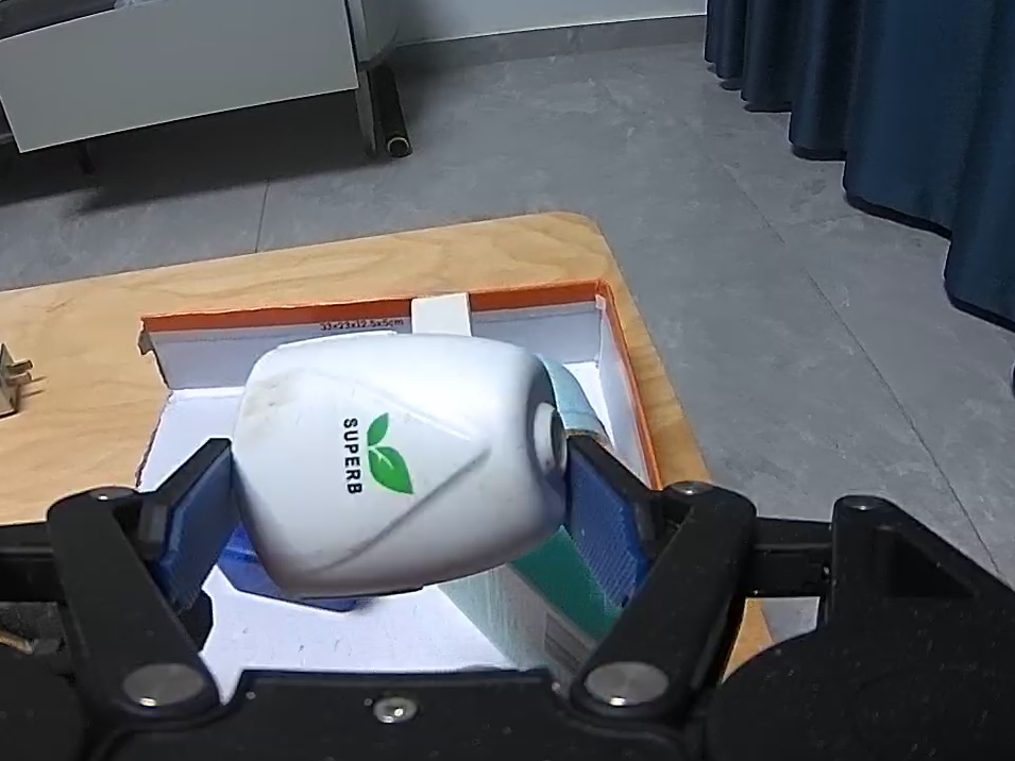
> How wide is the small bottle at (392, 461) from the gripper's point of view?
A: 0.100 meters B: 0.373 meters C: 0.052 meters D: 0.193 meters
C
